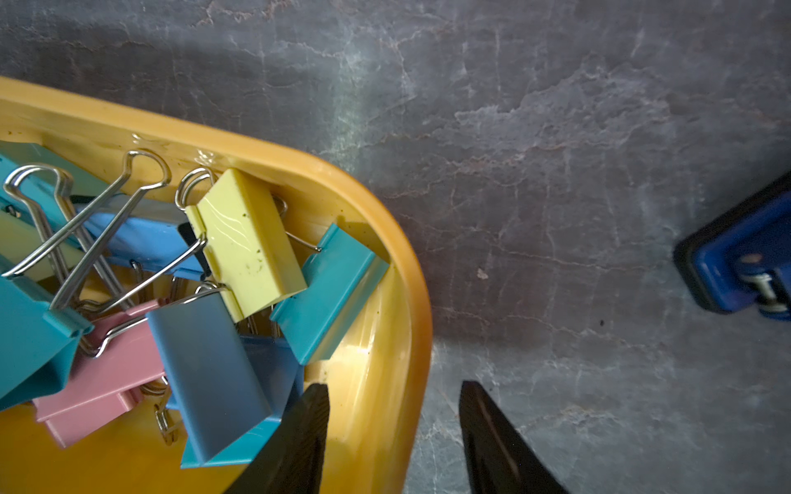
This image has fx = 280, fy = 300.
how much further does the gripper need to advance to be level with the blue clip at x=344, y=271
around 3.7 centimeters

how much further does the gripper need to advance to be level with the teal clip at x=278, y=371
around 2.3 centimeters

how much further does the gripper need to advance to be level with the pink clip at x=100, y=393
around 1.2 centimeters

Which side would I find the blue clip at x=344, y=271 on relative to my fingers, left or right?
left

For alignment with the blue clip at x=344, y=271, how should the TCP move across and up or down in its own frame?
2.0 centimeters to the left, then 2.6 centimeters up

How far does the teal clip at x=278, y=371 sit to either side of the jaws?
5.0 centimeters to the left

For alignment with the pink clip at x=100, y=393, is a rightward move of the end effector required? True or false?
false

